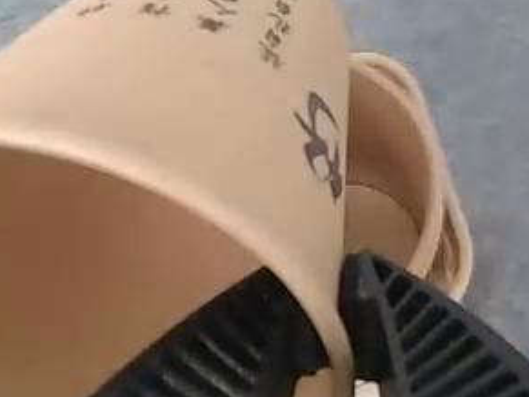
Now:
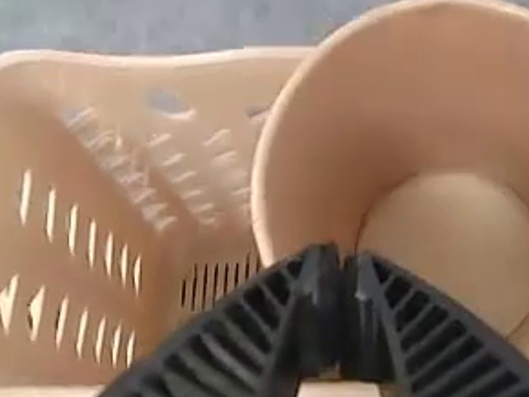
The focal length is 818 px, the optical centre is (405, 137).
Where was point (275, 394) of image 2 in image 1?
on the gripper
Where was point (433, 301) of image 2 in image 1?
on the gripper
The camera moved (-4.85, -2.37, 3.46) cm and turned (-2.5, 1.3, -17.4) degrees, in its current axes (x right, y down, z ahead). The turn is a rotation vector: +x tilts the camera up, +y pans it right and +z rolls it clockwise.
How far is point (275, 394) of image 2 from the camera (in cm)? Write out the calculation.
Match in image 1: it moves with the camera, so can't triangulate
Depth: about 10.6 cm
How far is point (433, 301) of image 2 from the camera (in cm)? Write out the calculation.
Match in image 1: it moves with the camera, so can't triangulate
Depth: about 11.8 cm
